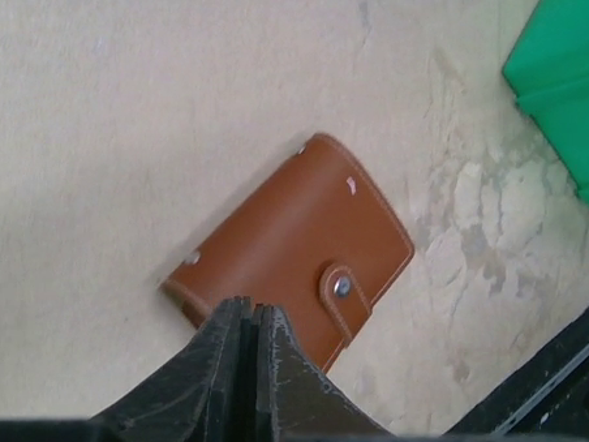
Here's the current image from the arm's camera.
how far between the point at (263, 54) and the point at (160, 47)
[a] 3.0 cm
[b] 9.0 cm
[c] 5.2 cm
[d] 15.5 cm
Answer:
c
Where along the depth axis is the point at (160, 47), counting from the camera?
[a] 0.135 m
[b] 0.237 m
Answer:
b
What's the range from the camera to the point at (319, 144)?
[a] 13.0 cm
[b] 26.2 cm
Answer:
b
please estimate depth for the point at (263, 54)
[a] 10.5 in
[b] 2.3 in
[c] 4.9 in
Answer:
a
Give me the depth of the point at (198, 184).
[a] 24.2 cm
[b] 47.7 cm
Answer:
a
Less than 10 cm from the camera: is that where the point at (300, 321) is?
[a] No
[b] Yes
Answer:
a
